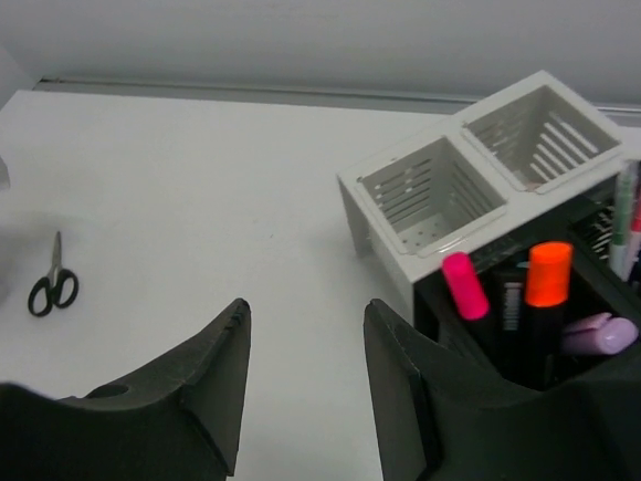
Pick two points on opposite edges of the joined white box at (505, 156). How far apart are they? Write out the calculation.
Actual size ~ 22.4 cm
Opposite edges: (360, 253), (587, 102)
Apparent size = sqrt((587 - 360)**2 + (253 - 102)**2) = 273 px
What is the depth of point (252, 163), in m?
0.531
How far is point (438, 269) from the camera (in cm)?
27.4
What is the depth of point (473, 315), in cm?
24.5
